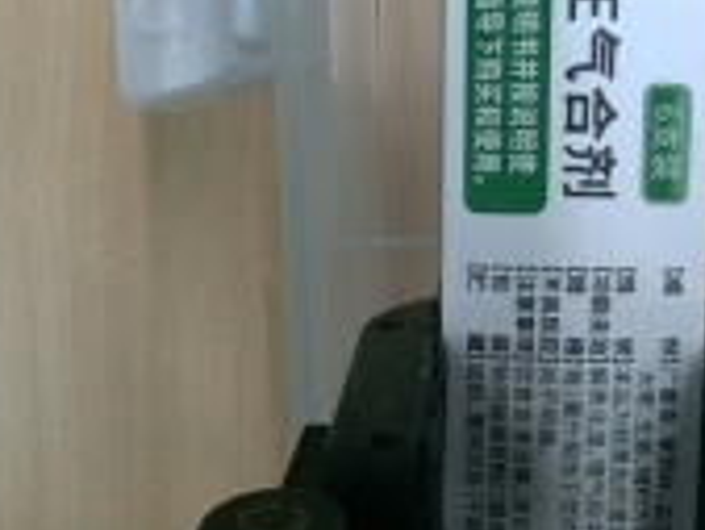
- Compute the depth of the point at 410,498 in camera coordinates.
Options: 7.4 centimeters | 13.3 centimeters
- 7.4 centimeters
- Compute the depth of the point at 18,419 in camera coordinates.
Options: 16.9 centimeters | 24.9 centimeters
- 24.9 centimeters
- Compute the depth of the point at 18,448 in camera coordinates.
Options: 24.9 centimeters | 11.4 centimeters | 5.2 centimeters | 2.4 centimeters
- 24.9 centimeters
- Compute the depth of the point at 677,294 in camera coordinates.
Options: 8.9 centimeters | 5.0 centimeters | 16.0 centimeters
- 8.9 centimeters
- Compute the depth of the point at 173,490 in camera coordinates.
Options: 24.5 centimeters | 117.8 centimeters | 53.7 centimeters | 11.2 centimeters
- 24.5 centimeters
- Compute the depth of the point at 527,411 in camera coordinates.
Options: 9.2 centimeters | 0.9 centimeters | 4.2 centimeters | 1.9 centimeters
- 9.2 centimeters
